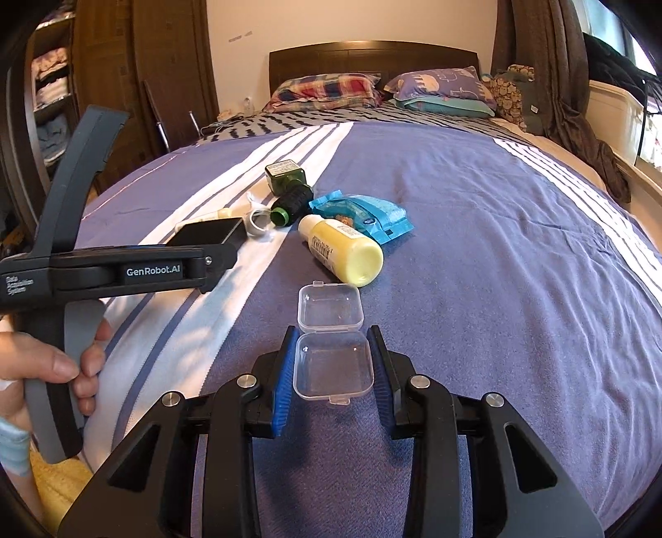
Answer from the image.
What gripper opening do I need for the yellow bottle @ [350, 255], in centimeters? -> The yellow bottle @ [350, 255]: about 3.0 centimeters.
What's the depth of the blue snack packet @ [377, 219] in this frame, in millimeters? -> 184 millimeters.
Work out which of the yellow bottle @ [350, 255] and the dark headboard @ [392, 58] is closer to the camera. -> The yellow bottle, I think.
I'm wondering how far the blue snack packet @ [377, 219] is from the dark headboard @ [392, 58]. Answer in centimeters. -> About 172.8 centimeters apart.
